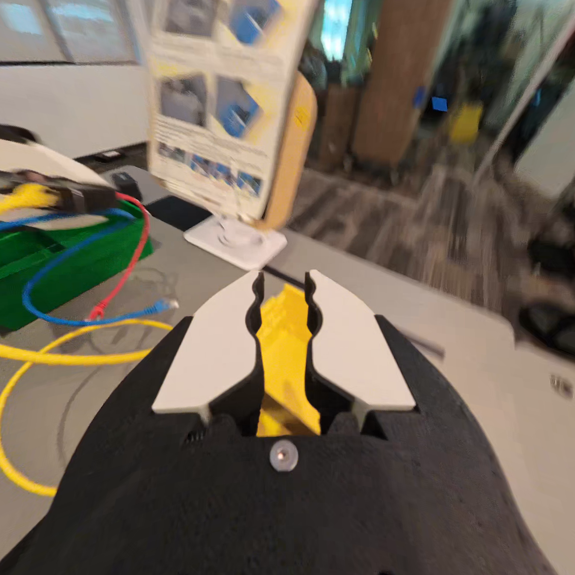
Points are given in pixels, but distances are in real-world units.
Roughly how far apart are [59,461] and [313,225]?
1981mm

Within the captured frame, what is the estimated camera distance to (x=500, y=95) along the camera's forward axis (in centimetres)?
421.1

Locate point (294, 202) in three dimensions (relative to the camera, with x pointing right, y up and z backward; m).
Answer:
(0.067, 0.811, -2.312)

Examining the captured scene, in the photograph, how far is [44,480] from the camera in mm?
276

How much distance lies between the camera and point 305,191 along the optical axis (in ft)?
8.230

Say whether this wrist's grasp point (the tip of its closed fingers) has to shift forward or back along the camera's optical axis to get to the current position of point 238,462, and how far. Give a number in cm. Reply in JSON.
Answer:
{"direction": "back", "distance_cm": 9.6}

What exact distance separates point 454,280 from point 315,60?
5.295m

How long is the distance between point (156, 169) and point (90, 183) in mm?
313

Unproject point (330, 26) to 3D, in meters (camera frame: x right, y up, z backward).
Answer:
(0.789, 4.821, -4.461)

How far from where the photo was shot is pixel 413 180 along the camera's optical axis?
2995mm

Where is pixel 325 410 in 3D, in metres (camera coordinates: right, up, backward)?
(0.012, -0.038, -0.074)

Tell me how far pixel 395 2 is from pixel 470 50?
282.9 cm

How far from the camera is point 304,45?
1.082 feet

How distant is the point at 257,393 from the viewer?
7.6cm

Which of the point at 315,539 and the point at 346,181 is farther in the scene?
the point at 346,181

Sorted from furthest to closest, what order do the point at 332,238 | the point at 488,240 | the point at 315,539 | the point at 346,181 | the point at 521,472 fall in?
the point at 346,181 > the point at 488,240 > the point at 332,238 > the point at 521,472 > the point at 315,539

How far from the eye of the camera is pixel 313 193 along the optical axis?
8.168 ft

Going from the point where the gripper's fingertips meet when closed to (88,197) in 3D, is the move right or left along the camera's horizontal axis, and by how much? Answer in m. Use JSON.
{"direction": "left", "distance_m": 0.176}

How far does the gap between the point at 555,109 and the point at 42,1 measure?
17.977 ft

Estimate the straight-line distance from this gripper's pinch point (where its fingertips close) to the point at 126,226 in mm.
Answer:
462

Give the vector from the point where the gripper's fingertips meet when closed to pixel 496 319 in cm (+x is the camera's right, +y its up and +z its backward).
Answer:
(45.2, -7.6, -37.4)

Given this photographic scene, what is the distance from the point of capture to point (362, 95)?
2.470 meters

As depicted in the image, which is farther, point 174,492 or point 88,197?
point 88,197

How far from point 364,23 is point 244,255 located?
6.217 meters

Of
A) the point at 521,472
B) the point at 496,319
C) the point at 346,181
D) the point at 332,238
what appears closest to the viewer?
the point at 521,472

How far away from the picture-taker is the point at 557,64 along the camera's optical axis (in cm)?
319.1

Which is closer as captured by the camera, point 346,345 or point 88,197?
point 346,345
